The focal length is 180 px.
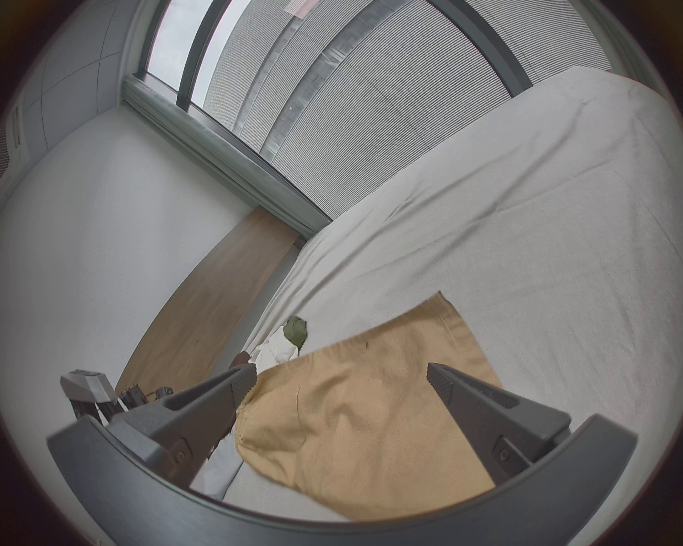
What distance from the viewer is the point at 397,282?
12.49 inches

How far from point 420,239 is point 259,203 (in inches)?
48.20

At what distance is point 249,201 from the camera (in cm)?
123.0

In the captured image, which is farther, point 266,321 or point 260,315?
point 260,315

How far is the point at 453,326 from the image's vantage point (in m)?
0.19

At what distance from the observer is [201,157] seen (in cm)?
100.6

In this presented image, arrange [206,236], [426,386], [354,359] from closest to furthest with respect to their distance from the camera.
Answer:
[426,386]
[354,359]
[206,236]

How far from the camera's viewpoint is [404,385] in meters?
0.18

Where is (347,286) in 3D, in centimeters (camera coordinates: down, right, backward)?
(3.1, 1.7, -45.2)

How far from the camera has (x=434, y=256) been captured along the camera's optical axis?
28.2 cm

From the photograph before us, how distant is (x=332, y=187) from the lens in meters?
1.12

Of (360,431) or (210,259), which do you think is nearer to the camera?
(360,431)

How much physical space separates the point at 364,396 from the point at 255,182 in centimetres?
129.2

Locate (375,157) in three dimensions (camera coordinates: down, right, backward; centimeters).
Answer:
(-63.4, 18.9, -89.7)

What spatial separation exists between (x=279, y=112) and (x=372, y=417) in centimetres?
136.7

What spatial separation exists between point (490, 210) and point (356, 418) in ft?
1.16

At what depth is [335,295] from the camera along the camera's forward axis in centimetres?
47.3

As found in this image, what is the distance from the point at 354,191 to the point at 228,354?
46.87 inches

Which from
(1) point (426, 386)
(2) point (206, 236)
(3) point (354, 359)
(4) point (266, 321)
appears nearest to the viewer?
(1) point (426, 386)

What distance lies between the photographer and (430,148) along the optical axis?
75.6 centimetres

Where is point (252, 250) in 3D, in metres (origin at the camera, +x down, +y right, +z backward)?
(-0.148, -0.569, -1.121)

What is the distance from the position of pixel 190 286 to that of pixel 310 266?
0.68 metres

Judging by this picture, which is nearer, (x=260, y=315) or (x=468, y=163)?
(x=468, y=163)
